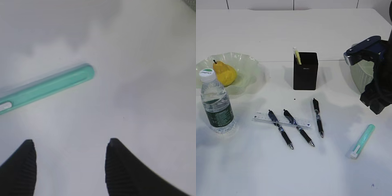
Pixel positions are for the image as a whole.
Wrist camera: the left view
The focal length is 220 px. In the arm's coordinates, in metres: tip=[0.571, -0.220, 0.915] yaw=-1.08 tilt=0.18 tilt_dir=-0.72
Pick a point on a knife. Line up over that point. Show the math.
Knife: at (36, 91)
Spot straight below the gripper: (48, 84)
Error right in the image ≈ -0.013 m
Error up in the image ≈ -0.005 m
Image right, in the arm's axes = (cos(yaw), sin(yaw)) = (cos(-1.08), sin(-1.08)) = (0.471, -0.882)
Image up, in the arm's axes = (-sin(yaw), cos(yaw)) = (0.882, 0.471)
Move = error right * image right + error up * image up = -0.013 * (0.471, -0.882) + (-0.005) * (0.882, 0.471) = (-0.011, 0.009) m
New position = tip + move = (0.571, -0.220) + (-0.011, 0.009) = (0.560, -0.211) m
Length of the move = sqrt((-0.011)^2 + 0.009^2) = 0.014 m
Lined up to begin with (within 0.02 m)? 0.014 < 0.02, so yes
